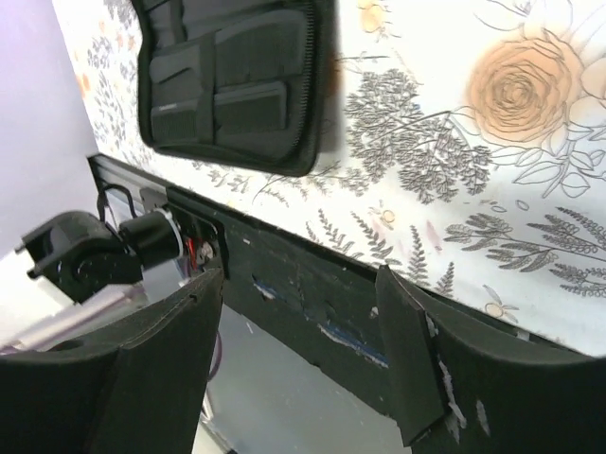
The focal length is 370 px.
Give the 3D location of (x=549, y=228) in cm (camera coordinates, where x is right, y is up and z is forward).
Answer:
(10.3, 0.1, 15.4)

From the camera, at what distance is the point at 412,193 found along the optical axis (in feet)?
0.648

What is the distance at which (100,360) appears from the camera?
62mm

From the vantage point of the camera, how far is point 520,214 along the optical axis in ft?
0.529

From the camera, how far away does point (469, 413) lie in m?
0.067

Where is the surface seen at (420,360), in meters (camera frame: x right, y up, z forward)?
(0.030, -0.033, 0.093)

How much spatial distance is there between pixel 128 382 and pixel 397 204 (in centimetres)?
16.8

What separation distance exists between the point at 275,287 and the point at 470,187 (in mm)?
212

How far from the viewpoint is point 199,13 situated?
26.1cm

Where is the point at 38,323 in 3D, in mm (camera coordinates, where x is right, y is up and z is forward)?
(-255, -89, 354)

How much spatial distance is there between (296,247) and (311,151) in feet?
0.373

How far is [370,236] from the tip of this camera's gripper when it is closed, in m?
0.094

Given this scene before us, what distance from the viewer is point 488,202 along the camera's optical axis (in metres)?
0.170

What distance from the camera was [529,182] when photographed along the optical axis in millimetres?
154

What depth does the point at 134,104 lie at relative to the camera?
426 mm

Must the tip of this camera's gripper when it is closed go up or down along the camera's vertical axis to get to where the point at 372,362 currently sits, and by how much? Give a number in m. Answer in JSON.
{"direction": "down", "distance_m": 0.077}

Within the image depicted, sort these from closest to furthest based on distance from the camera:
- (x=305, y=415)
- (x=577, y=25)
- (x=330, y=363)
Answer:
(x=577, y=25), (x=330, y=363), (x=305, y=415)

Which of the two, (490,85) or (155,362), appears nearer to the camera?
(155,362)

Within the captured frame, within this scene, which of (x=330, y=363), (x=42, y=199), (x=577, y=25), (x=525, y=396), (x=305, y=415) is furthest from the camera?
(x=42, y=199)

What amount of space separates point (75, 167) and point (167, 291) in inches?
10.60

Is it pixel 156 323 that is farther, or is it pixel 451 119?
pixel 451 119

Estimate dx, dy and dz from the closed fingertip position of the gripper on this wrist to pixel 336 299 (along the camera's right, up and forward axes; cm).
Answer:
(2.7, -3.3, 13.5)

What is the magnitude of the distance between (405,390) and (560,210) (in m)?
0.102

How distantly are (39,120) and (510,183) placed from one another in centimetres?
67.1

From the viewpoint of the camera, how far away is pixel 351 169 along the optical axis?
22.2cm

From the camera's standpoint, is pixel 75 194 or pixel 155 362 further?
pixel 75 194

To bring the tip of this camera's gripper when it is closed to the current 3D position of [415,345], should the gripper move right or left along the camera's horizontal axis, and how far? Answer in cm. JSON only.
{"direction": "right", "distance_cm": 3.1}
